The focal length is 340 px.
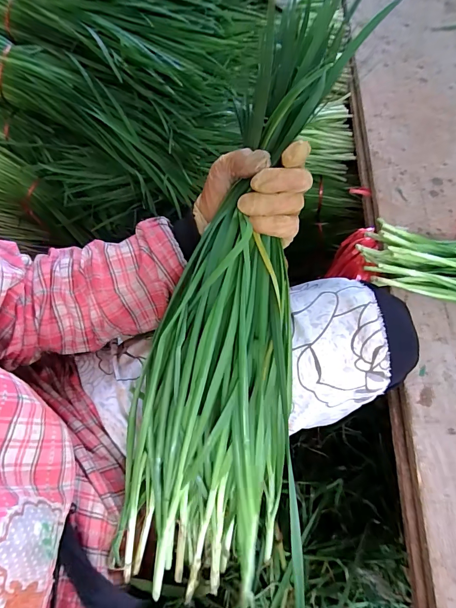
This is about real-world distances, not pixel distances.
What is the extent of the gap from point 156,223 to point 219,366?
15.0cm

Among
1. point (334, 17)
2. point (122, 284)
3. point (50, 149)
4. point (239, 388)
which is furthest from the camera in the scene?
point (334, 17)

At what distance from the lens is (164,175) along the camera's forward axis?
1.772 ft

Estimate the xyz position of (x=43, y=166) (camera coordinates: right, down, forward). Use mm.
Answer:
(-284, -210, 522)

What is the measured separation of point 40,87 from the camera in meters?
0.51

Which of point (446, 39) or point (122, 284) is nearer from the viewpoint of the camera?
point (122, 284)

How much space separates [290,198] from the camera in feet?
0.91

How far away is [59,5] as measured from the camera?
0.55m

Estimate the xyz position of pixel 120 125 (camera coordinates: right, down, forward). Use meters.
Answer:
(-0.165, -0.271, 0.522)

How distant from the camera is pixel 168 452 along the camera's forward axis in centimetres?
26.2

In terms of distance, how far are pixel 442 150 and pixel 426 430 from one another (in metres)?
0.38

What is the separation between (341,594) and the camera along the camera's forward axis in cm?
45.0

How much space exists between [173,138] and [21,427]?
0.47m

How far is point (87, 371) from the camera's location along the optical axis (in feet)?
1.09

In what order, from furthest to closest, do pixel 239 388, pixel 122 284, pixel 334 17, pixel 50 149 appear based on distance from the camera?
pixel 334 17 → pixel 50 149 → pixel 122 284 → pixel 239 388

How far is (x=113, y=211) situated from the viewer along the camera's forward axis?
0.56m

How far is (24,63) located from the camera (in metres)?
0.51

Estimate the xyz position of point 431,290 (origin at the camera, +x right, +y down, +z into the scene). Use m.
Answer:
(0.214, -0.014, 0.367)

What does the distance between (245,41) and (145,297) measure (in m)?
0.49

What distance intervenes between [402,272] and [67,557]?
1.303 ft

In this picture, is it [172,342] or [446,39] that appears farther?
[446,39]

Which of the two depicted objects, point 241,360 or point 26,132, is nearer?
point 241,360

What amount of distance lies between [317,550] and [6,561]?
40.5 centimetres
